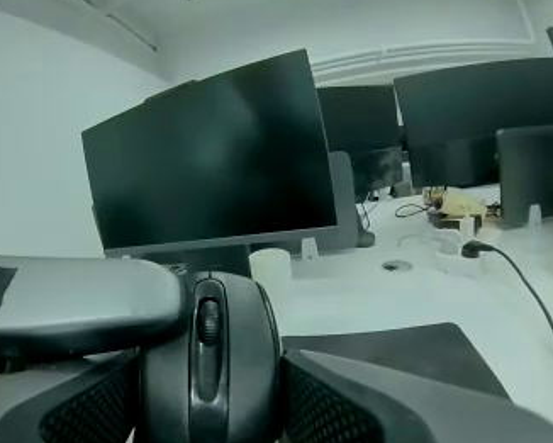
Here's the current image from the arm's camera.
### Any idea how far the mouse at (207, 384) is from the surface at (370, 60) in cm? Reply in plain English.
The Euclidean distance from the mouse at (207, 384) to the surface at (370, 60) measures 352.1 cm.

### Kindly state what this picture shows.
The picture shows a gripper holding a black computer mouse in front of a white desk with several dark monitors.

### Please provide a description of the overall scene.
A black computer mouse is held between the parts of a gripper in the foreground, above a white desk with a dark, flat pad on it. Several dark monitors stand behind it, with cables and assorted small items on the right side of the desk. The walls are pale, and pipes run along the wall in the background.

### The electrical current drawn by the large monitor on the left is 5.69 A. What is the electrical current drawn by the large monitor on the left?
The large monitor on the left draws a current of 5.69 A.

